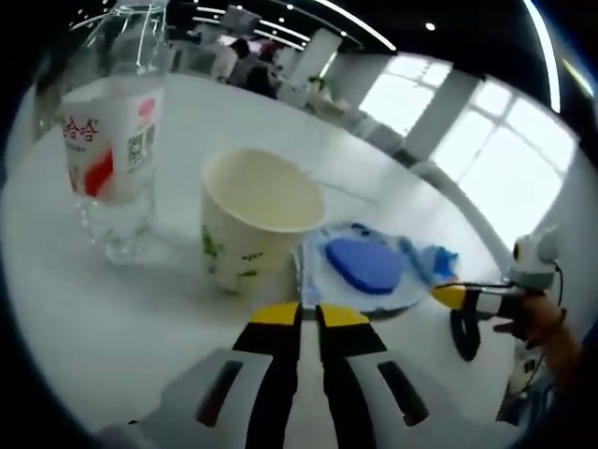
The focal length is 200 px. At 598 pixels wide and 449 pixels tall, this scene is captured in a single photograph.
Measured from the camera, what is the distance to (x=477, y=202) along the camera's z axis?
1.676m

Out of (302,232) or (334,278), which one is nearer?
(302,232)

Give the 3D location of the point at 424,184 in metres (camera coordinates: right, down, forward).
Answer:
(0.745, -0.220, 1.094)

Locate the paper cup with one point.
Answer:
(254, 223)

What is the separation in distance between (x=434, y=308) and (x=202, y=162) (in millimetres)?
376

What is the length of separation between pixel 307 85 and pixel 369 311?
10.684 feet

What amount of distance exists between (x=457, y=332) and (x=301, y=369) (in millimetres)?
262

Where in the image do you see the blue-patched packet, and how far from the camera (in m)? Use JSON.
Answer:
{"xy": [363, 271], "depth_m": 0.194}

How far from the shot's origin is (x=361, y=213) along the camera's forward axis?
316mm

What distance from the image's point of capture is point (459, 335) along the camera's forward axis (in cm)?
19.7

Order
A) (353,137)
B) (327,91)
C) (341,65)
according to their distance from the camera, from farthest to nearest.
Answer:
(341,65) > (327,91) > (353,137)

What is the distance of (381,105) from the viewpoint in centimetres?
321.2

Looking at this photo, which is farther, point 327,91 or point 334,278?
point 327,91

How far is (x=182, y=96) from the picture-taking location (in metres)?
0.351

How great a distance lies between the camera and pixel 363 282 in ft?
0.598

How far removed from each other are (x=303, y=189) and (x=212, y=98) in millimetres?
497

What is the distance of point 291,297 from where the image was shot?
0.490 feet

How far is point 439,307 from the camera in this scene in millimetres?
237

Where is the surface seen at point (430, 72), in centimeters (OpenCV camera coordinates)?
(214.0, -255.4, 223.6)
